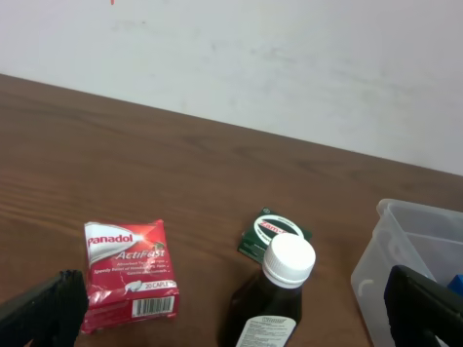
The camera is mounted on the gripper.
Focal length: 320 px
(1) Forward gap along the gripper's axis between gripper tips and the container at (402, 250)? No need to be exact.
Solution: around 13cm
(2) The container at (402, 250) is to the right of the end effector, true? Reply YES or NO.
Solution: YES
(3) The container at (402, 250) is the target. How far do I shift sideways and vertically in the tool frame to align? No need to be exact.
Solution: right 14cm, down 10cm
